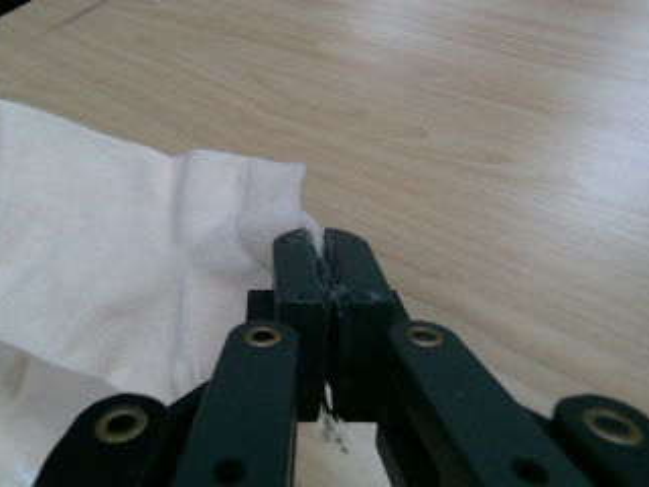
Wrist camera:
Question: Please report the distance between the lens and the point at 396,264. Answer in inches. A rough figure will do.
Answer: 9 in.

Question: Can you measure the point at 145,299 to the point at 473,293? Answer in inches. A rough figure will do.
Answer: 6 in.

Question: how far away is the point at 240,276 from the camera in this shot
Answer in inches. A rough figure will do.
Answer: 5 in.

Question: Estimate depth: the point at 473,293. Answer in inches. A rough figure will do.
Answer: 8 in.

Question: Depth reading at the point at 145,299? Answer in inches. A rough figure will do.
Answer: 5 in.

